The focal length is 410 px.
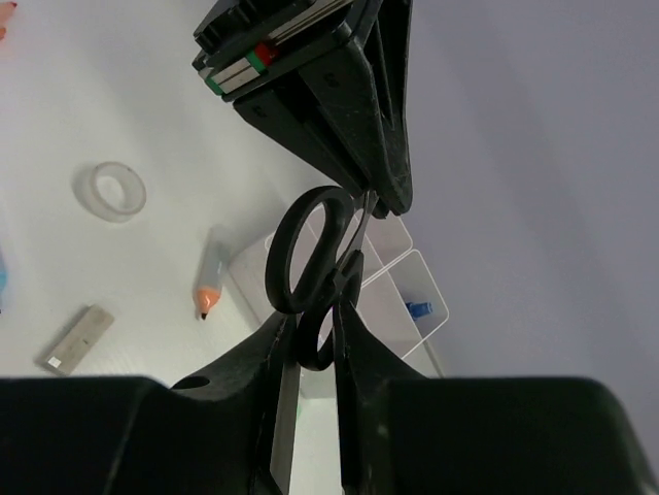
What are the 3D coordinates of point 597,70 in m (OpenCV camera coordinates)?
(0.317, -0.214, 0.479)

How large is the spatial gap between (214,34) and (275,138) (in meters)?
0.042

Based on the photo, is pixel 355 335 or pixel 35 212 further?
pixel 35 212

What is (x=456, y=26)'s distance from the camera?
54.6 centimetres

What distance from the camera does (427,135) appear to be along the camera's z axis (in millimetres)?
610

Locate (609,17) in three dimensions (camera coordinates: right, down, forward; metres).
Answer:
(0.317, -0.266, 0.460)

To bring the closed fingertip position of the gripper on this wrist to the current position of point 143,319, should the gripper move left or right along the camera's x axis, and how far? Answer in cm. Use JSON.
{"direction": "left", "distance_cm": 15.8}

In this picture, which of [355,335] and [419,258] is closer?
[355,335]

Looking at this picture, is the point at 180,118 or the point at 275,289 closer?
the point at 275,289

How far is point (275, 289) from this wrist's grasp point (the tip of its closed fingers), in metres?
0.038

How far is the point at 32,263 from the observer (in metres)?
0.303

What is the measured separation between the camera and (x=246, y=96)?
0.148 m

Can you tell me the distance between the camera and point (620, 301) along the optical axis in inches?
21.17

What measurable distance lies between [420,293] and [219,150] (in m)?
0.295

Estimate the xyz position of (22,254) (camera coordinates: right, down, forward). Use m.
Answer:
(-0.231, 0.003, 0.300)

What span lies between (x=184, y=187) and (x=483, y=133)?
0.405m

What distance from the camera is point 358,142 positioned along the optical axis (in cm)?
15.1

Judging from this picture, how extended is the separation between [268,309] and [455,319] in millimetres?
373

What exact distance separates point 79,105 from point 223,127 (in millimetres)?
164

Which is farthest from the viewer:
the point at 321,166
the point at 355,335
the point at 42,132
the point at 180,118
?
the point at 180,118

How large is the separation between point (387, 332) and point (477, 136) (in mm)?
308

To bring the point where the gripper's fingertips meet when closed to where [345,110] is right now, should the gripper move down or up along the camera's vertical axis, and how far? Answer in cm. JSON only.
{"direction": "up", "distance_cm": 6.7}

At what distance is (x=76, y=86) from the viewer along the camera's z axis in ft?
1.231

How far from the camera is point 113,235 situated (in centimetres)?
35.5

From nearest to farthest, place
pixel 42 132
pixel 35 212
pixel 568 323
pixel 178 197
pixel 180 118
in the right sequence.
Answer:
pixel 35 212
pixel 42 132
pixel 178 197
pixel 180 118
pixel 568 323

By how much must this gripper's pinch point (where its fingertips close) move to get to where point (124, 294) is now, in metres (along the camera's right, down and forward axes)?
(-0.172, 0.018, 0.196)

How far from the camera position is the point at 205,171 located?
0.455 m
